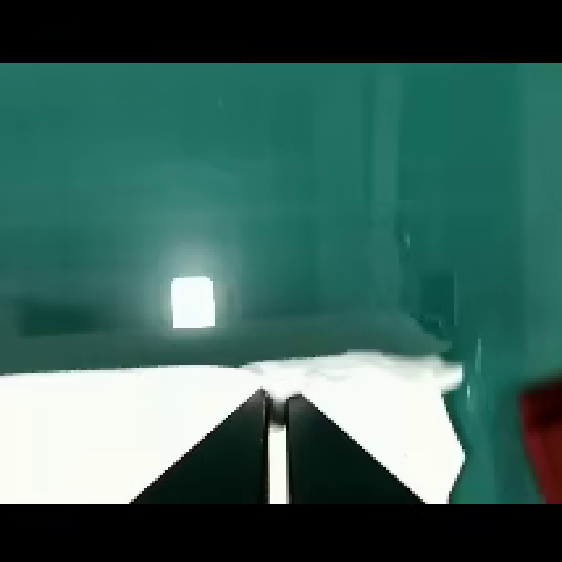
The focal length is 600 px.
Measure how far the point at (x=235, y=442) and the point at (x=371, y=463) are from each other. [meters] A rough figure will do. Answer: 0.03 m
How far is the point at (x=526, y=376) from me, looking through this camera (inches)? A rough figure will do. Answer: 16 in
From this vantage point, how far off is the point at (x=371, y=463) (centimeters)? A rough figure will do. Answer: 12 cm
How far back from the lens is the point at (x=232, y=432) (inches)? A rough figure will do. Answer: 5 in
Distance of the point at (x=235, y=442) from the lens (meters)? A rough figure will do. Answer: 0.13 m
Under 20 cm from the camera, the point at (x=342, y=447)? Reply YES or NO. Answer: YES
